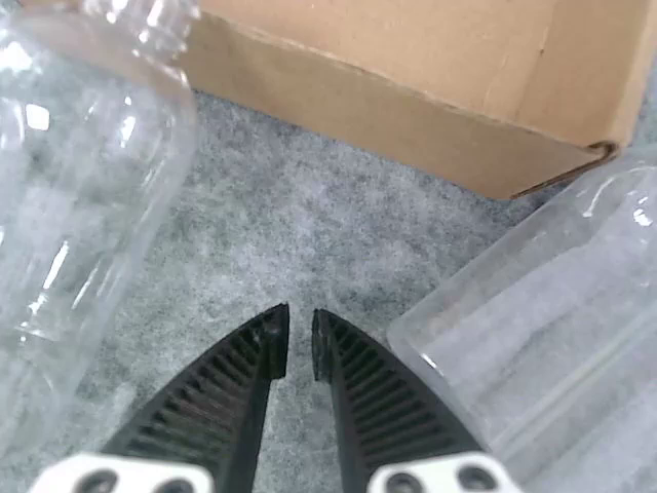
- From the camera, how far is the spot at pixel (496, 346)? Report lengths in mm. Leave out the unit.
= 143
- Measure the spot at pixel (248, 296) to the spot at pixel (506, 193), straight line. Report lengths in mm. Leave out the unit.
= 83
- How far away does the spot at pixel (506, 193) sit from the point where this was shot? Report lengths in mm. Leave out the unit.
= 139
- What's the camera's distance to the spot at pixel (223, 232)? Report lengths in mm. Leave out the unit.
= 141
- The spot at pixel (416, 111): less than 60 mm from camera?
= no
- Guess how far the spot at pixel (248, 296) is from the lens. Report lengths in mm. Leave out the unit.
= 140
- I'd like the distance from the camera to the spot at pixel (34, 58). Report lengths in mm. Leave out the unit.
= 138
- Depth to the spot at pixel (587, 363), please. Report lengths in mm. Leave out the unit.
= 145
